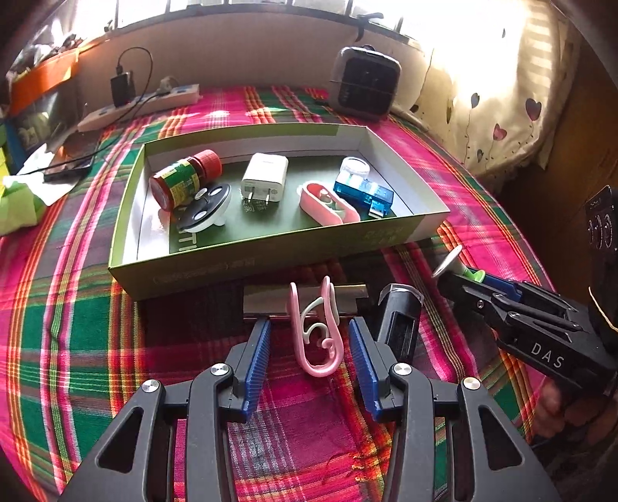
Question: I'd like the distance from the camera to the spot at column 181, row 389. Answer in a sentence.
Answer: By my estimate, the spot at column 181, row 389 is 0.069 meters from the camera.

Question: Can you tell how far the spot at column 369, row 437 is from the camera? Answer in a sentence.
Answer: The camera depth at the spot at column 369, row 437 is 0.098 meters.

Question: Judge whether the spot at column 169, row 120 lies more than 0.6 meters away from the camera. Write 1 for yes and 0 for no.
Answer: 0

